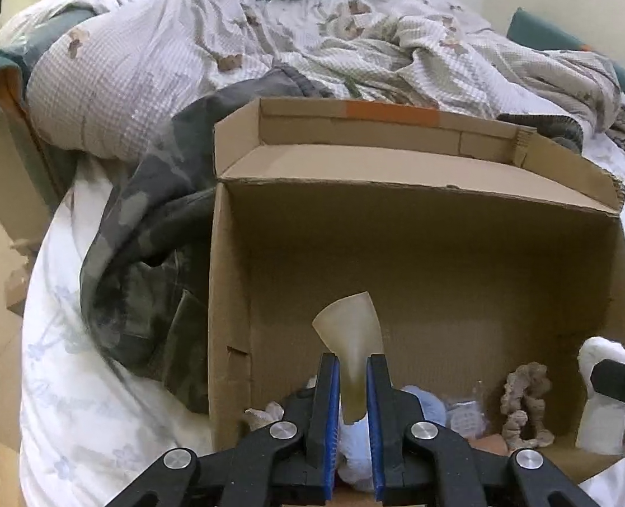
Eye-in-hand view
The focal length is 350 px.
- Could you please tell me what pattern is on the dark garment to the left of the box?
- It has a camouflage pattern in dark, muted tones.
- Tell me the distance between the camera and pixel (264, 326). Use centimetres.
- 25.0 cm
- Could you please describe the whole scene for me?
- An open cardboard box sits on what looks like a bed, with crumpled, patterned bedding behind it and a dark garment beside it. Inside the box are several small items, including a ruffled beige loop and a small clear packet. A black gripper with blue-edged fingers reaches in from the bottom of the view.
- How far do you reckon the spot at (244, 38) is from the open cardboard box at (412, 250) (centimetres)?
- 57.8 cm
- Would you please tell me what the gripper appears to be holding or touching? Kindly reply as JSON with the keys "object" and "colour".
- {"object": "thin, flat, soft-looking item", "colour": "beige"}
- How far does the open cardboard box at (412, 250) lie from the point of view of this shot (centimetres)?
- 27.0 cm
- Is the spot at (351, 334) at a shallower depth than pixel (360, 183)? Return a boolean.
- True
